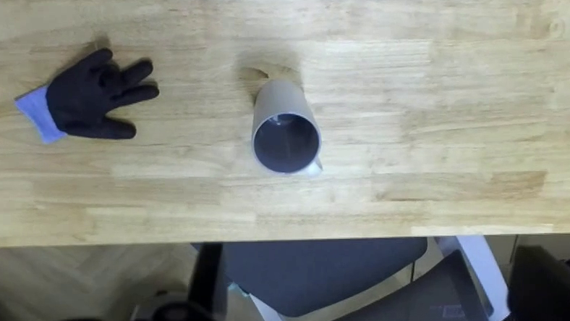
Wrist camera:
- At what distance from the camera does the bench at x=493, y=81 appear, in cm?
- 75.7 centimetres, roughly.
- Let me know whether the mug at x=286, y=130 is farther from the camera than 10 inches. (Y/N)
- Y
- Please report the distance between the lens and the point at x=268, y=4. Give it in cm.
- 68.7 centimetres.
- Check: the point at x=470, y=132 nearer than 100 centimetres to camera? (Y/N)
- Y
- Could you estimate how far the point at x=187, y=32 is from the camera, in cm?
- Depth: 69.7 centimetres.
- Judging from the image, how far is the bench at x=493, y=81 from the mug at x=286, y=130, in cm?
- About 29.6 centimetres apart.
